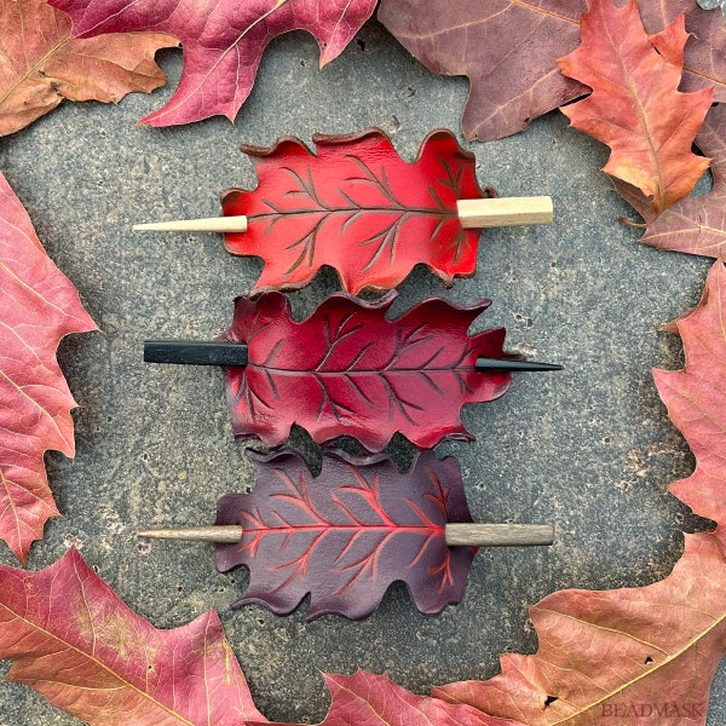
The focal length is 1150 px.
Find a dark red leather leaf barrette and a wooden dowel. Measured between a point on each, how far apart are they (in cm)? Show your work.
Dark red leather leaf barrette: pixel (355, 368), depth ≈ 42.7 cm
Wooden dowel: pixel (467, 215), depth ≈ 42.7 cm
Offset in the image plane ≈ 7.0 cm
Depth offset = 42.7 - 42.7 = 0.0 cm
Distance = √(offset in the image plane² + depth offset²) = √(7.0² + 0.0²) = 7.0 cm
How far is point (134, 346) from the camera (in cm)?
46.4
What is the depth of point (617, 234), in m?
0.462
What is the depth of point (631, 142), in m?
0.442
